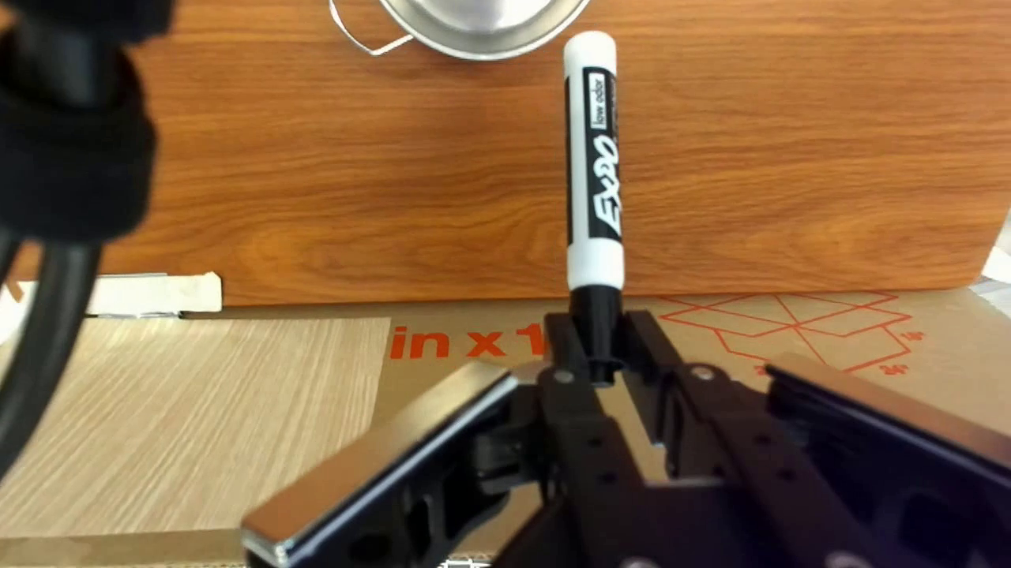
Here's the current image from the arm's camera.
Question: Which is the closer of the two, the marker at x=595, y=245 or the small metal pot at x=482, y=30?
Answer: The marker.

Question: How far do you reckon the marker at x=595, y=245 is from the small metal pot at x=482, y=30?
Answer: 172 mm.

